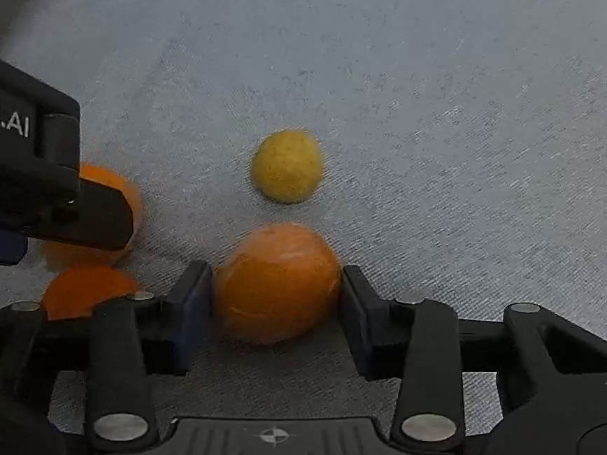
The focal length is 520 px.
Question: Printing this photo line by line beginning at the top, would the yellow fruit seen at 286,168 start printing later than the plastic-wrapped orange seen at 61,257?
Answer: no

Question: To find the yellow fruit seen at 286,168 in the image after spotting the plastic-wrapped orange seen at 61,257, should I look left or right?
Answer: right

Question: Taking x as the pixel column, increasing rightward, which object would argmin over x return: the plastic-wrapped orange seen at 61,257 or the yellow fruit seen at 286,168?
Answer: the plastic-wrapped orange

